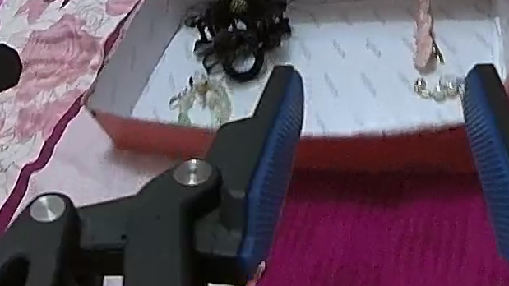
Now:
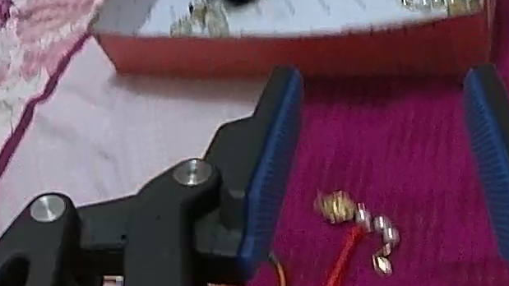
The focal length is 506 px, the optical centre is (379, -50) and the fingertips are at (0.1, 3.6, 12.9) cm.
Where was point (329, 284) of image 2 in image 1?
out of view
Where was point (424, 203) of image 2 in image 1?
out of view
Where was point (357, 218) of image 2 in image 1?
out of view
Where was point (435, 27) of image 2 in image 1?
[452, 133]
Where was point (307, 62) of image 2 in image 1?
[316, 156]
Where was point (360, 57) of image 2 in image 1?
[371, 153]
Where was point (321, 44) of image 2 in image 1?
[329, 144]
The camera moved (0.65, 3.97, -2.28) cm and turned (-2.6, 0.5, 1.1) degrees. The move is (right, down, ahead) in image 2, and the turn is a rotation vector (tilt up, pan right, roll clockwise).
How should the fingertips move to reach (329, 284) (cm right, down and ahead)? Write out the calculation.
In image 1: out of view, so can't triangulate
Depth ≈ 19.4 cm
Right of the camera ≈ -2.3 cm
Down from the camera ≈ 15.3 cm
From the fingertips = (right, down, depth) - fingertips = (-2.3, 15.3, 19.4) - (0.1, 3.6, 12.9) = (-2.4, 11.7, 6.5) cm
Between the fingers? no
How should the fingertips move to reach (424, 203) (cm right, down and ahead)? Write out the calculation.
In image 1: out of view, so can't triangulate
Depth ≈ 22.5 cm
Right of the camera ≈ 2.2 cm
Down from the camera ≈ 12.4 cm
From the fingertips = (right, down, depth) - fingertips = (2.2, 12.4, 22.5) - (0.1, 3.6, 12.9) = (2.1, 8.8, 9.6) cm
Between the fingers? no
